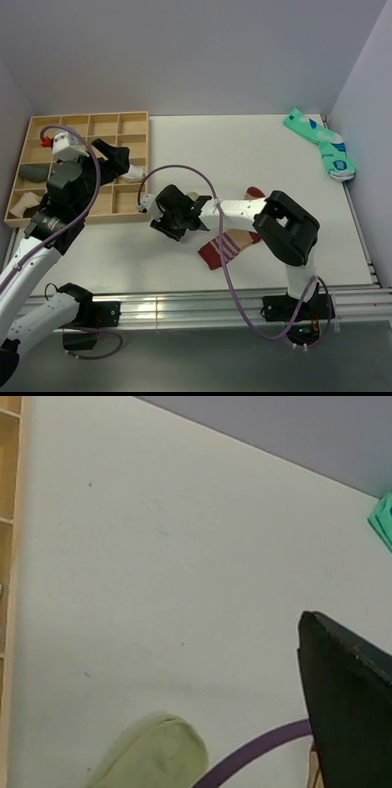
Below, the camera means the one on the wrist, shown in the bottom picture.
From the camera's point of view, which is nearer: the point at (44, 443) or the point at (298, 578)?
The point at (44, 443).

how far is it the point at (195, 461) to the point at (44, 443)
Report lengths in mm. No need to be exact. Say it as you would aloud.
One hundred ninety-two millimetres.

So how far away from us is the point at (240, 427) in this picture in mm? No need to be exact. Say it as you would aloud.
Seven hundred thirteen millimetres.

At what distance from the camera does the point at (233, 746) appear in mm? No need to be exact. Say it as you would aloud.
Five hundred thirty-seven millimetres.

How far apart are the point at (298, 578) and the point at (240, 427) in real space, point to point in mm? No need to be exact. Say it as you would aloud.
Two hundred four millimetres.

What distance is the point at (38, 408) from the camera at in mm? No need to be exact. Say it as you would aloud.
Five hundred sixty millimetres.

Quick one: depth of the point at (347, 417) in mm? No need to be exact. Say it as you would aloud.
Seven hundred ten millimetres.

